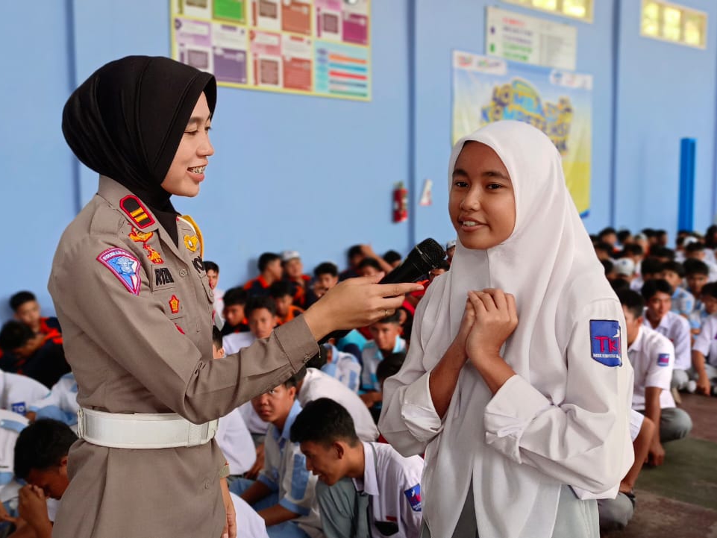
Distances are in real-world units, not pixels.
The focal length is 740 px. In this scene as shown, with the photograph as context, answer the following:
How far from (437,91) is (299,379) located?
13.4 ft

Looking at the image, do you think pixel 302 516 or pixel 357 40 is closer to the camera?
pixel 302 516

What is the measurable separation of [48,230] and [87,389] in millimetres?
3696

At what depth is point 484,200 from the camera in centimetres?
124

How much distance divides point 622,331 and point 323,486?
1.46 meters

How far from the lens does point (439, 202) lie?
6.70 metres

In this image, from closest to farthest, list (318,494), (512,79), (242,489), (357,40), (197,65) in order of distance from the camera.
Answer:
(318,494) < (242,489) < (197,65) < (357,40) < (512,79)

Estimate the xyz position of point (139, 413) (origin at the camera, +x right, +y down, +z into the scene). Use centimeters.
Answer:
(-32, 21, 107)

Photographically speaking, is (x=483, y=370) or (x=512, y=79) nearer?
(x=483, y=370)

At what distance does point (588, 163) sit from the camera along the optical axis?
27.2ft

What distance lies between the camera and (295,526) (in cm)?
266

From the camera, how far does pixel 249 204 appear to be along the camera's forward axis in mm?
5335

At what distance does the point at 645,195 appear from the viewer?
30.3ft

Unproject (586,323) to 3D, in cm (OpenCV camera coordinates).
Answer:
(35, 9, 117)

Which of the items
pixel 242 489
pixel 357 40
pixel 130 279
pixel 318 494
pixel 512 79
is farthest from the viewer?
pixel 512 79

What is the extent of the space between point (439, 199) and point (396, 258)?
3.27 ft

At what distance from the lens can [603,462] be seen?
1160 millimetres

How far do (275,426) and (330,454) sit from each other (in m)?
0.67

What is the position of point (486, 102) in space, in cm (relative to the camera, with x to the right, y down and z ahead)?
(121, -158, 706)

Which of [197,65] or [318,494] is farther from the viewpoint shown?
[197,65]

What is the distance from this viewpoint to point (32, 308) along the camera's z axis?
4239 millimetres

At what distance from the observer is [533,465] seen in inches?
47.4

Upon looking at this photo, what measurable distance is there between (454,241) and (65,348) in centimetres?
77
